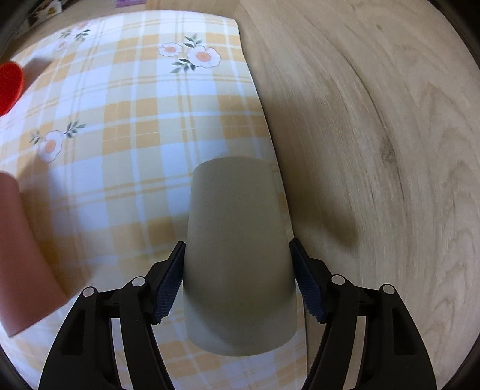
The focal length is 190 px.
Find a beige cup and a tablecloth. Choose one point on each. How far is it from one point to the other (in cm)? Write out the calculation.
Beige cup: at (238, 258), depth ≈ 7.8 cm
Tablecloth: at (126, 126), depth ≈ 11.6 cm
Offset across the image ≈ 11.8 cm
Depth offset = 11.6 − 7.8 = 3.8 cm
Total distance = √(offset across the image² + depth offset²) = √(11.8² + 3.8²) = 12.4 cm
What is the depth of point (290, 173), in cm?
15.4
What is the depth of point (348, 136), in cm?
9.5
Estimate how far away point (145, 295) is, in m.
0.064
